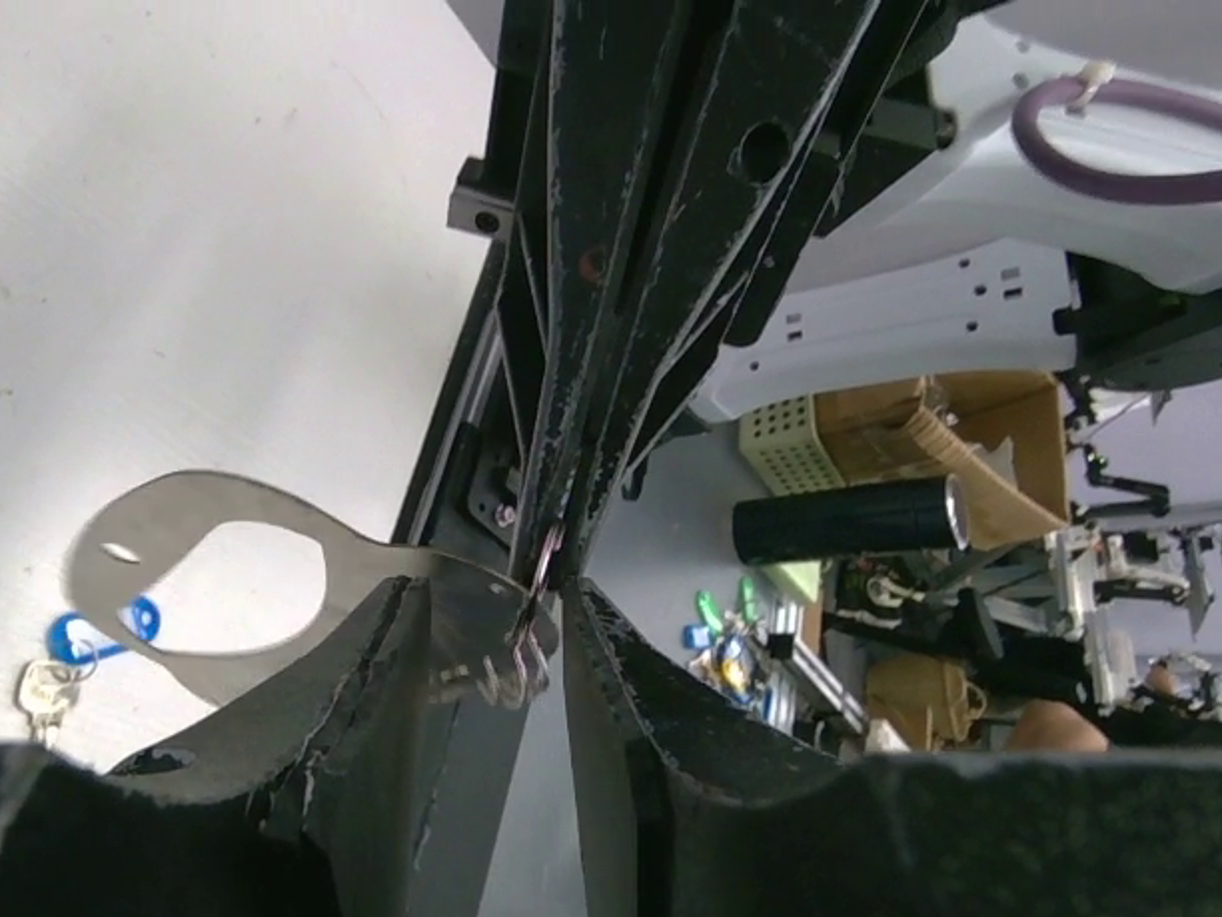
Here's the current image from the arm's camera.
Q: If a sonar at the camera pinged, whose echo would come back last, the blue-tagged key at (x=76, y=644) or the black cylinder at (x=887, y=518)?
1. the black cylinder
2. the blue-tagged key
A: 1
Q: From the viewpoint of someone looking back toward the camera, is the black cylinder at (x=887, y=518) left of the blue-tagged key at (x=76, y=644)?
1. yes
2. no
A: 1
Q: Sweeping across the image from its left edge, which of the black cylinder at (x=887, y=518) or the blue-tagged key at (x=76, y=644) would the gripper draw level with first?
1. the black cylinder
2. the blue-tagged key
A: 2
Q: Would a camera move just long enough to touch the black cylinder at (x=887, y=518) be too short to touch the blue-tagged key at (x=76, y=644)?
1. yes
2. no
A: 2
